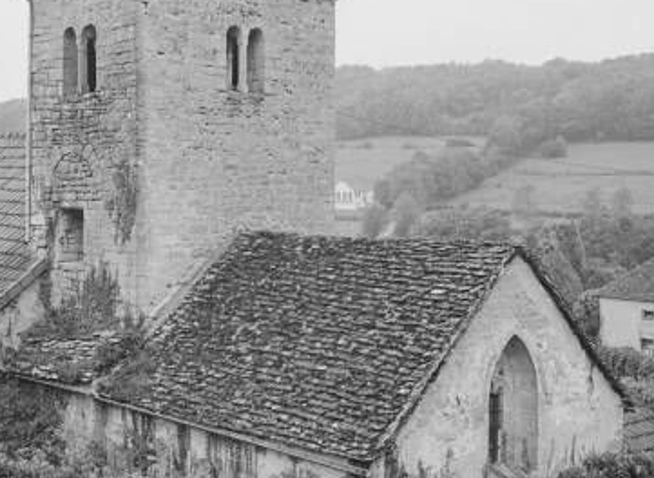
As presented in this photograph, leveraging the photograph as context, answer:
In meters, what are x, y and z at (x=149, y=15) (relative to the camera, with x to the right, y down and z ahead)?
(-2.66, -3.35, 16.09)

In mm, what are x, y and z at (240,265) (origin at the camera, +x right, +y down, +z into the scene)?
(-1328, 397, 16536)

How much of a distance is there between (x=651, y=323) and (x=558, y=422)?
30.6 metres

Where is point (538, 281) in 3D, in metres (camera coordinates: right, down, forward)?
(2.69, 0.54, 14.26)

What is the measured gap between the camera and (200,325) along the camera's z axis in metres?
15.5

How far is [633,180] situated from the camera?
6374cm

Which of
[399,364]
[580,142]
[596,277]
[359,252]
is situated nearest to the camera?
[399,364]

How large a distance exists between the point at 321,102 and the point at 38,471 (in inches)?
323

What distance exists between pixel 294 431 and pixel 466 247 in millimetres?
3656

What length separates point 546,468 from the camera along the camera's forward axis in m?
14.3

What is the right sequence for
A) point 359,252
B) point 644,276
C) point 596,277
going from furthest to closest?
point 596,277 → point 644,276 → point 359,252

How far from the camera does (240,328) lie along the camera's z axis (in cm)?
1506

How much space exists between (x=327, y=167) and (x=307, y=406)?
638 cm

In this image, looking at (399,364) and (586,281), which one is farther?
(586,281)

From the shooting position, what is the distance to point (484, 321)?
13.5 meters

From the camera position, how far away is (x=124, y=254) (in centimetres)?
1630

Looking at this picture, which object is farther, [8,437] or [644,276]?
[644,276]

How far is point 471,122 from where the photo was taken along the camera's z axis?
77437 mm

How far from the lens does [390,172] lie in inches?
2724

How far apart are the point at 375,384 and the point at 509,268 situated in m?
2.42

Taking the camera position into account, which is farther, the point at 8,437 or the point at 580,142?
the point at 580,142

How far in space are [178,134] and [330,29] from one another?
3.58 meters

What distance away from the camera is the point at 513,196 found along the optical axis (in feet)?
212
